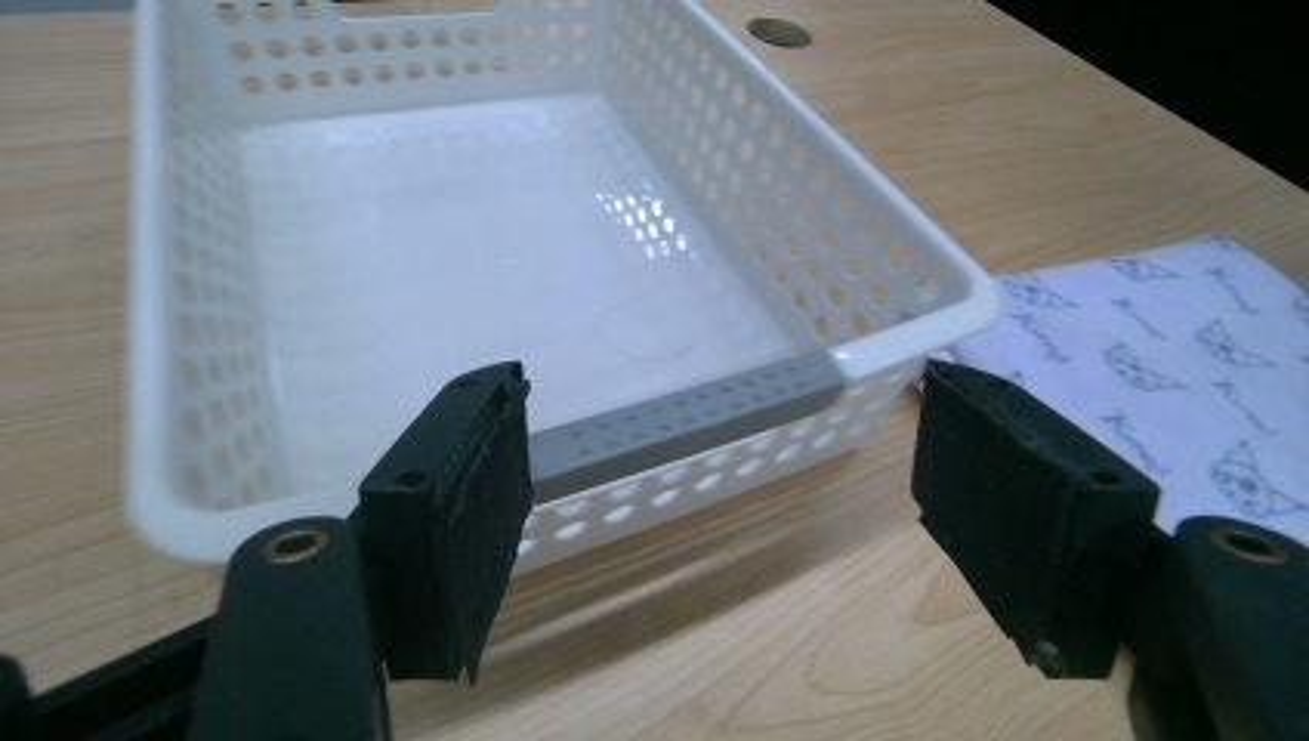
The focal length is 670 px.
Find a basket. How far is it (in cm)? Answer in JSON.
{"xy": [927, 291], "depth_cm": 20.7}
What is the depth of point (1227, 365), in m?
0.272
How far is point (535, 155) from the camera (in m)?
0.341
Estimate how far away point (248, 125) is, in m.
0.320
